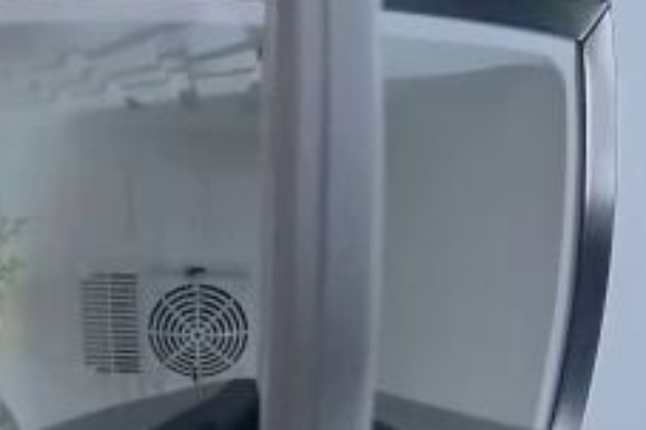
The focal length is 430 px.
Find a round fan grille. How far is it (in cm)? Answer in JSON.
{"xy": [194, 331], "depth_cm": 32.7}
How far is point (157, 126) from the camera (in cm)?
32.4
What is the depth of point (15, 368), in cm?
31.7
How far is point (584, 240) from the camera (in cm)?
14.6
